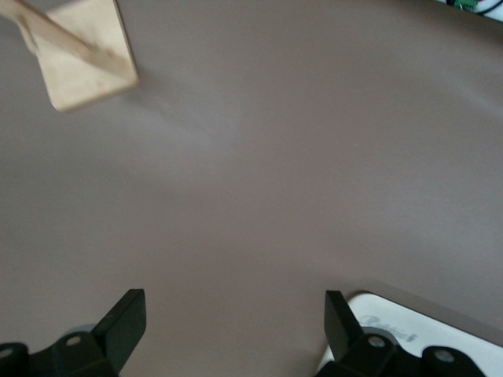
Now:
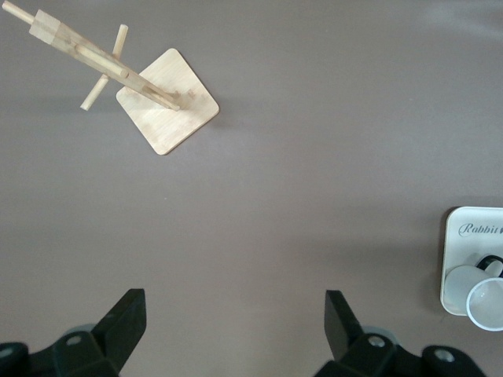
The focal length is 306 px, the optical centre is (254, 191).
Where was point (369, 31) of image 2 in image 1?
[336, 48]
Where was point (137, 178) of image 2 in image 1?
[23, 126]
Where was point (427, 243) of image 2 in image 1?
[319, 321]
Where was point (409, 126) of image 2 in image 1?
[345, 175]
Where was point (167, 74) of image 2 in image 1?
[91, 20]
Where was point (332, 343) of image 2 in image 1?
on the gripper
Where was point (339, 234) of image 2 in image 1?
[220, 272]
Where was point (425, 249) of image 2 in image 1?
[313, 327]
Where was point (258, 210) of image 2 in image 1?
[141, 210]
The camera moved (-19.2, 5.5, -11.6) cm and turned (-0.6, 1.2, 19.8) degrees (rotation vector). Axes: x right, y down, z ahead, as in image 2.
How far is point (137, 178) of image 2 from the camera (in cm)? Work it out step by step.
In image 1: (23, 126)
Lens distortion: small
Without the rotation = (23, 126) rotated by (0.6, -1.2, -19.8) degrees = (4, 206)
Disparity in x = 4 - 137 = -133 px
Pixels from centre = 4 - 254 = -250 px
Depth = (focal length · move right - pixels from centre · move ahead) / disparity = (306 · (-19.2) - (-250) · (-11.6)) / (-133) = (-5875.2 - 2900) / (-133) = -8775.2 / (-133) = 66.0 cm
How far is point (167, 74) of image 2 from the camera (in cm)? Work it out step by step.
In image 1: (91, 20)
Lens distortion: small
Without the rotation = (91, 20) rotated by (0.6, -1.2, -19.8) degrees = (32, 81)
Disparity in x = 32 - 167 = -135 px
Pixels from centre = 32 - 254 = -222 px
Depth = (focal length · move right - pixels from centre · move ahead) / disparity = (306 · (-19.2) - (-222) · (-11.6)) / (-135) = (-5875.2 - 2575.2) / (-135) = -8450.4 / (-135) = 62.6 cm
